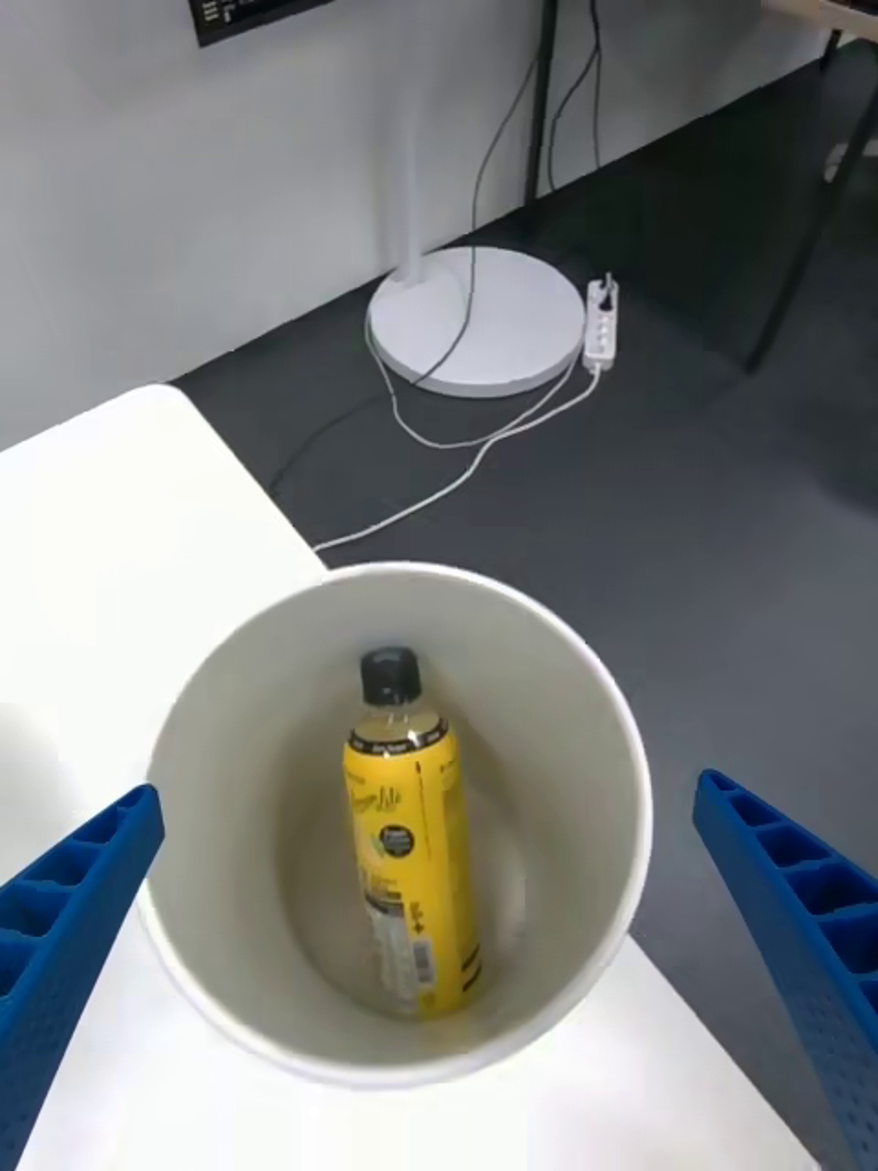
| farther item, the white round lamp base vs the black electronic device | The white round lamp base |
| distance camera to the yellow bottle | 14.3 in |
